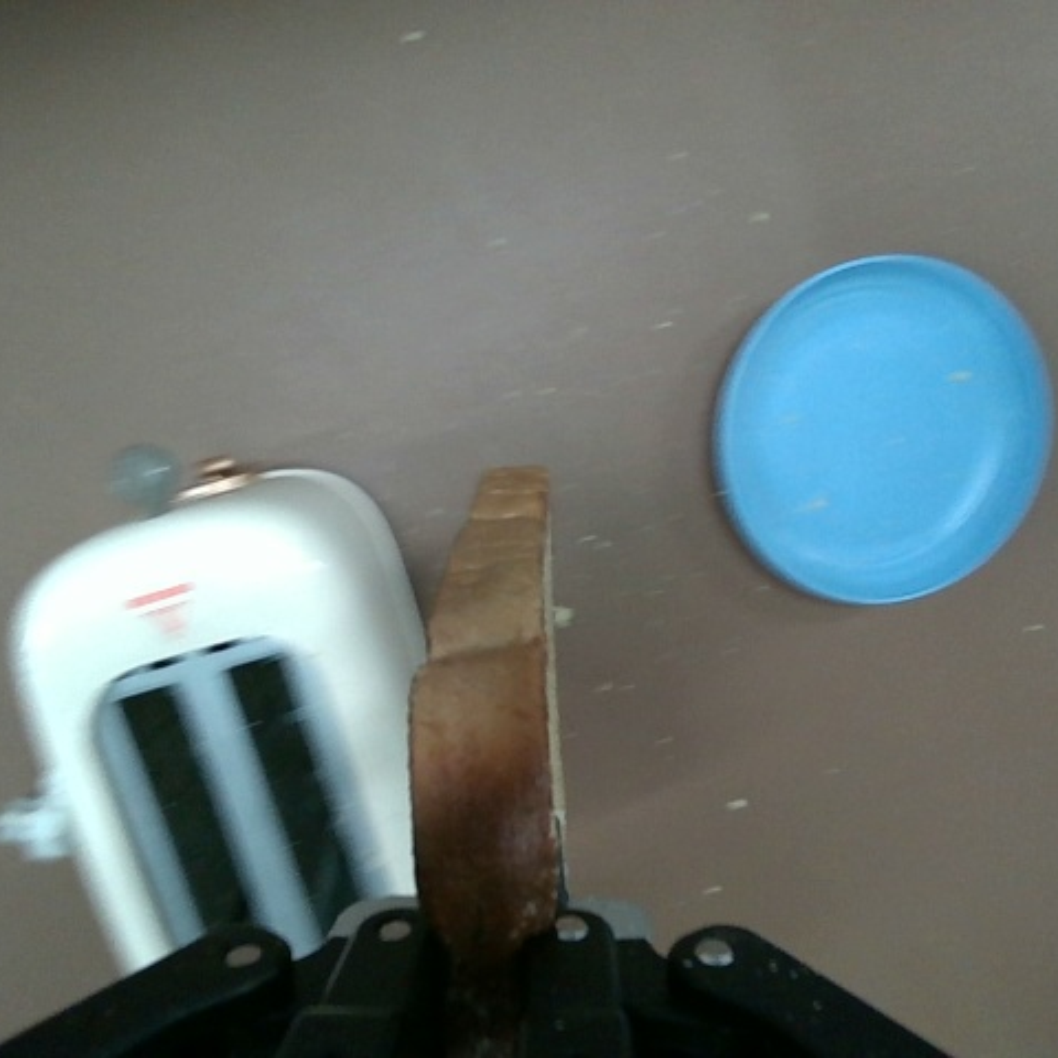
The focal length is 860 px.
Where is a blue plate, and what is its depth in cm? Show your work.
Pixel: (884, 430)
Opposite edges: (882, 256), (882, 602)
Size in the image = 602 - 256 = 346 px
Actual size ~ 19.8 cm
Distance from the camera = focal length * actual size / size in the image = 860 * 19.8 / 346 = 49.2 cm
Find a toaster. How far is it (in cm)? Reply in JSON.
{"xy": [219, 706], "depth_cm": 32.2}
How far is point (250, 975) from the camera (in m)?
0.106
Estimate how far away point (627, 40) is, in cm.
46.0
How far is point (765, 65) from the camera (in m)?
0.472
